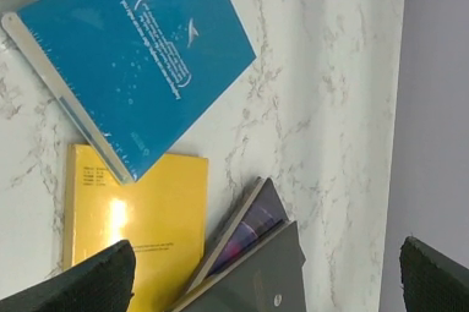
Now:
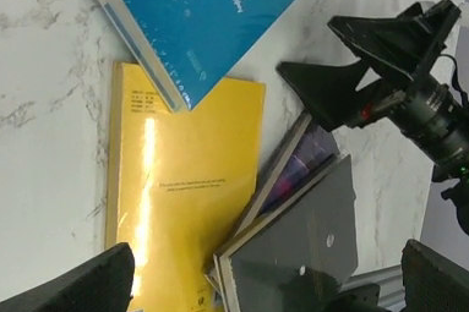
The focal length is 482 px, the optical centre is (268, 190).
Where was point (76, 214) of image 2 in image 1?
[33, 277]
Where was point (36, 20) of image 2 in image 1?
[0, 112]
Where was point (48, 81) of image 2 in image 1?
[10, 161]
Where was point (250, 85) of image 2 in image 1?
[193, 159]
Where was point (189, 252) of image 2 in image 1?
[141, 311]
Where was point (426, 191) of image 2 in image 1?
[381, 253]
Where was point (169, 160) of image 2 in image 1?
[119, 227]
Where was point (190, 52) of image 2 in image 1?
[133, 132]
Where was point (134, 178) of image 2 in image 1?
[86, 242]
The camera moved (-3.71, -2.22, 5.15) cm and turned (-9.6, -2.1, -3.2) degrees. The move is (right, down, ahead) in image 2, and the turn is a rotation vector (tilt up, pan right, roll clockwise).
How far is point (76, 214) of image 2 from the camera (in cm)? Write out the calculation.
Same point in image 1: (33, 277)
Lens distortion: small
Corrected for the turn = (33, 277) rotated by (9.6, 2.1, 3.2) degrees = (55, 182)
Parallax in y = 182 - 214 = -32 px
Pixels from centre = 182 - 190 = -8 px
Depth = (focal length * move down - pixels from centre * move ahead) / parallax = (482 * (-2.22) - (-8) * 5.15) / (-32) = (-1070.04 - (-41.2)) / (-32) = -1028.84 / (-32) = 32.2 cm
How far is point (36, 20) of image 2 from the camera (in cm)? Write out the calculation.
Same point in image 1: (0, 112)
Lens distortion: small
Corrected for the turn = (0, 112) rotated by (9.6, 2.1, 3.2) degrees = (18, 13)
Parallax in x = 18 - 36 = -18 px
Pixels from centre = 18 - 268 = -250 px
Depth = (focal length * move right - pixels from centre * move ahead) / parallax = (482 * (-3.71) - (-250) * 5.15) / (-18) = (-1788.22 - (-1287.5)) / (-18) = -500.72 / (-18) = 27.8 cm
